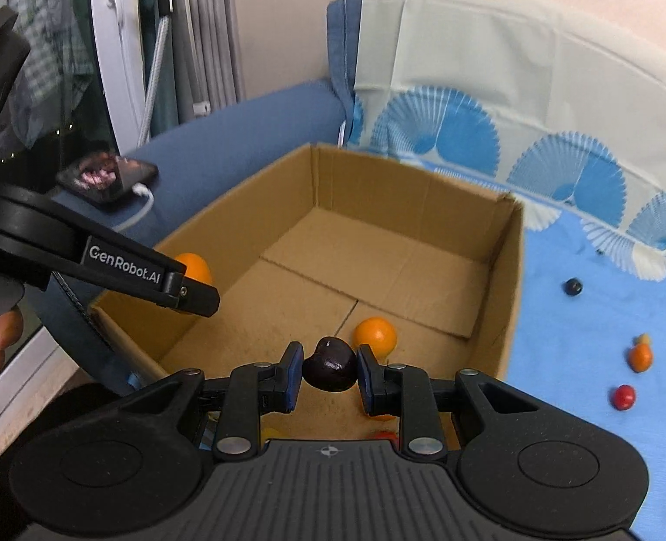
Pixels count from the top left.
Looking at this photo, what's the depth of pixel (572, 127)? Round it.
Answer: 45 cm.
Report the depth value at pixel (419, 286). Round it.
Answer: 36 cm.
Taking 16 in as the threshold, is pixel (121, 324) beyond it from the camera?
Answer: Nope.
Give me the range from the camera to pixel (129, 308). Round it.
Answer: 24 cm.
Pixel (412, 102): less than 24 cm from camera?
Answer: Nope.
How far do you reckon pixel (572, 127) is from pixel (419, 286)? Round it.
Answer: 47 cm.
